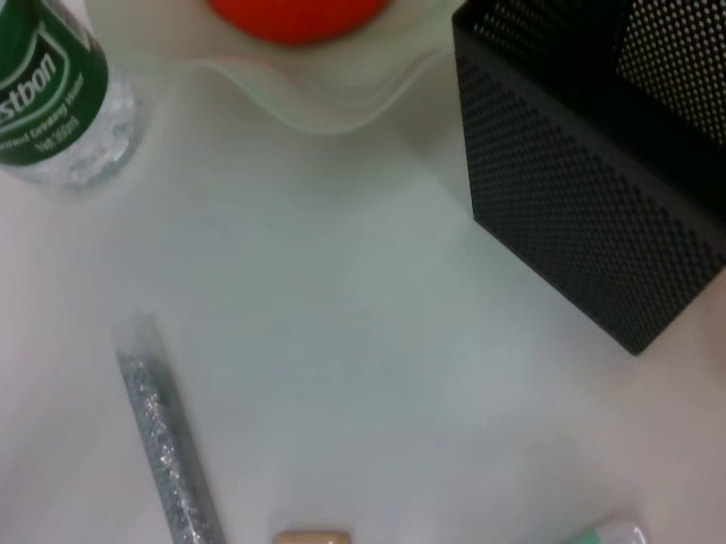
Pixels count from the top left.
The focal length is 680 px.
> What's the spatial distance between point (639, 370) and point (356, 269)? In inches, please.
Around 3.8 inches, point to point.
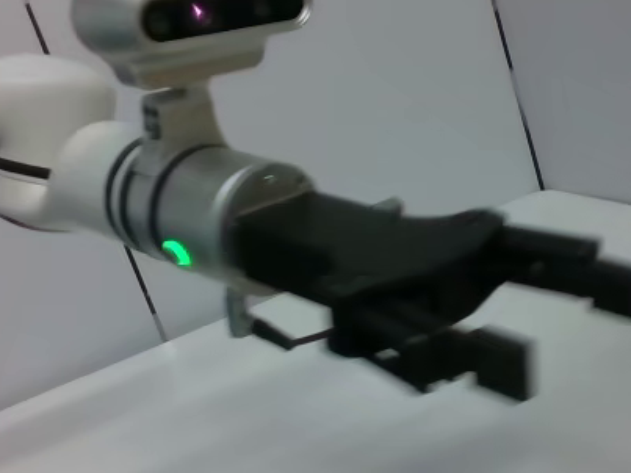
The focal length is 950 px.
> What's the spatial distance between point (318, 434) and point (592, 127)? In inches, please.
Around 15.9 inches, point to point.
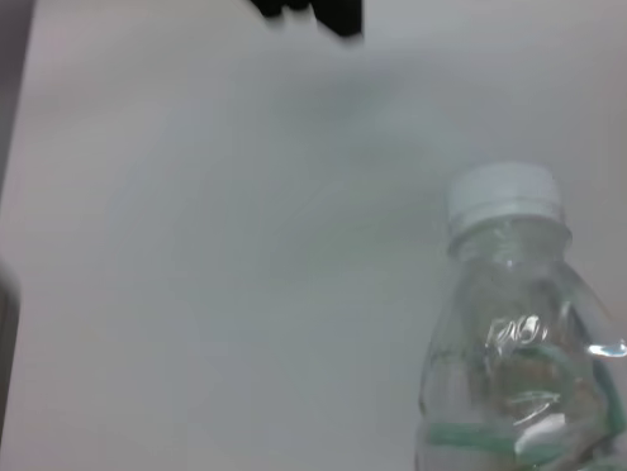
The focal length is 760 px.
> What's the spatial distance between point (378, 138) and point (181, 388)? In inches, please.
Around 7.6 inches, point to point.
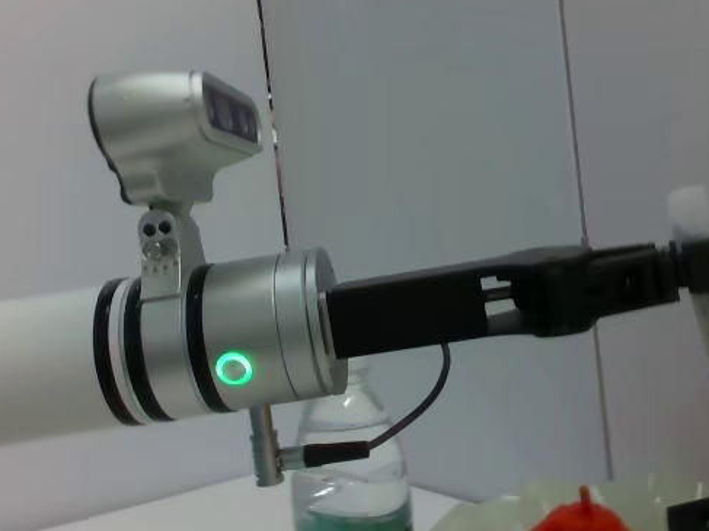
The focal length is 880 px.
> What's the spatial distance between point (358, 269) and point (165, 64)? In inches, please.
Around 10.9 inches, point to point.
